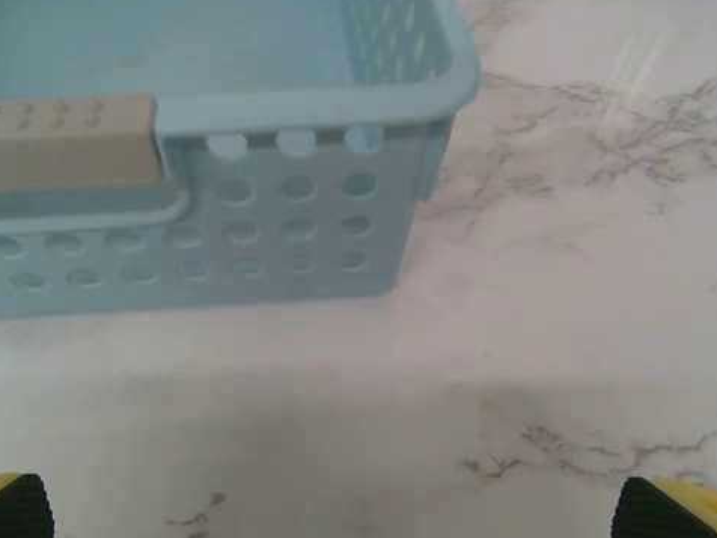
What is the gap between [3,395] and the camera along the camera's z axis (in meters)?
0.162

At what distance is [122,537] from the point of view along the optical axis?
0.464 feet

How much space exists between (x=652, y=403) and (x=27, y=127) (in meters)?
0.170

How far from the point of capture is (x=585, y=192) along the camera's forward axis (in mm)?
221

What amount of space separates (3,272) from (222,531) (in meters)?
0.087

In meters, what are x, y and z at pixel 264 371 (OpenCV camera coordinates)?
(-0.027, 0.030, 0.171)

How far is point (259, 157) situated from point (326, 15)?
0.606 feet

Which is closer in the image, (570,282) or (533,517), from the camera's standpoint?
(533,517)

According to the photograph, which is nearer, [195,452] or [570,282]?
[195,452]

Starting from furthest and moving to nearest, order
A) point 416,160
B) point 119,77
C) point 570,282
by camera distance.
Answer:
point 119,77, point 570,282, point 416,160

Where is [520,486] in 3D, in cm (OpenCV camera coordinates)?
(4.2, 5.6, 15.4)

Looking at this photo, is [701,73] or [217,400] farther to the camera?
[701,73]

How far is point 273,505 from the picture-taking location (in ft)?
0.486

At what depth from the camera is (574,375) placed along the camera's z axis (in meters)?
0.175

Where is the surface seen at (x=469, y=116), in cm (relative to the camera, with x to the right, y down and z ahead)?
(4.5, -6.2, 24.5)

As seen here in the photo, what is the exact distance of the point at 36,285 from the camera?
0.159m

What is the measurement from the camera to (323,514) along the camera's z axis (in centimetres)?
14.8

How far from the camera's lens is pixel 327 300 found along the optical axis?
187mm

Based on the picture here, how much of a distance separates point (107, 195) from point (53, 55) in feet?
0.547

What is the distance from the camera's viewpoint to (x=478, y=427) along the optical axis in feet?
0.537

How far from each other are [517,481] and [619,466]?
0.093 feet

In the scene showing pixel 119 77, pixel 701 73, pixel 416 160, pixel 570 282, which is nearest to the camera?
pixel 416 160

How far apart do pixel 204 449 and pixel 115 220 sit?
0.212ft
